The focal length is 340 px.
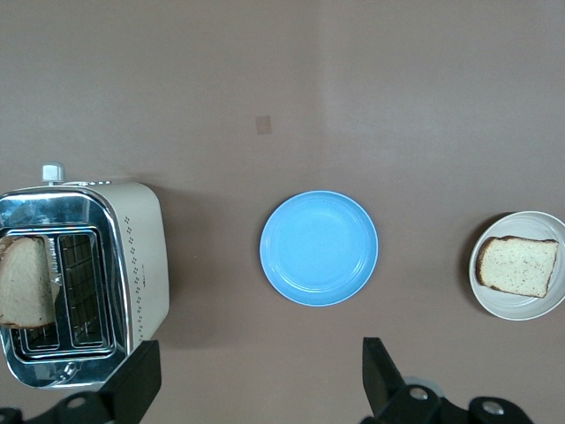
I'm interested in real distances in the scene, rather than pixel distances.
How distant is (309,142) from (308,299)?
0.874ft

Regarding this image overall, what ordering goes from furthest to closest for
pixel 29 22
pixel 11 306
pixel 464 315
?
pixel 464 315
pixel 29 22
pixel 11 306

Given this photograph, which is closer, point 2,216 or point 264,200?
point 2,216

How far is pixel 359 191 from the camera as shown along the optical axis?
585 mm

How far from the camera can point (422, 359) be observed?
634 millimetres

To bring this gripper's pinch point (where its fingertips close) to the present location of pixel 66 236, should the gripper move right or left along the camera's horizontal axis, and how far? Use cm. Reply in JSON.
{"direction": "left", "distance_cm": 24.7}

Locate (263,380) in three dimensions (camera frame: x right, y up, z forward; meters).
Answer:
(-0.040, -0.302, 0.626)

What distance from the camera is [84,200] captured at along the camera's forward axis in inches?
15.26

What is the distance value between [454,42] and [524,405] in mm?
683

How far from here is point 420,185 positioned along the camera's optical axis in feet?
1.930

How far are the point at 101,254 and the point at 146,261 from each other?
3.25 inches

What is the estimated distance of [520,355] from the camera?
0.641m

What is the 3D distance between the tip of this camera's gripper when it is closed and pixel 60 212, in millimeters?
339

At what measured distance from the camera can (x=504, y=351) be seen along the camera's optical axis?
0.639 metres

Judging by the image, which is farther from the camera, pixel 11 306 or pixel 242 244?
pixel 242 244

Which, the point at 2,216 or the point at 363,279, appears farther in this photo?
the point at 363,279

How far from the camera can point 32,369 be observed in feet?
1.367

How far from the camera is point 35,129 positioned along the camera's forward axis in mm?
547

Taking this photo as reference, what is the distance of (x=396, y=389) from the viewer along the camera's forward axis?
11.2 cm

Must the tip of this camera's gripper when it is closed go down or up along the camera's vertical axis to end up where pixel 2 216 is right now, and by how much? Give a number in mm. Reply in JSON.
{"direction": "up", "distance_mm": 61}

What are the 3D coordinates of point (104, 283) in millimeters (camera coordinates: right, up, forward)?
(-216, -81, 406)

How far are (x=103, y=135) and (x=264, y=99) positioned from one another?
268 mm

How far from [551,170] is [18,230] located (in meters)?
0.805

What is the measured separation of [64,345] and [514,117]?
0.756 m

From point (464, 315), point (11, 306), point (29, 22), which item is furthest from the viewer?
point (464, 315)

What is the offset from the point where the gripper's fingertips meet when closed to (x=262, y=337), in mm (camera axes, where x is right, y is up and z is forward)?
(-31, -157, 450)

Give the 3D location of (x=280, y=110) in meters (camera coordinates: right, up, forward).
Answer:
(-0.008, 0.172, 0.560)
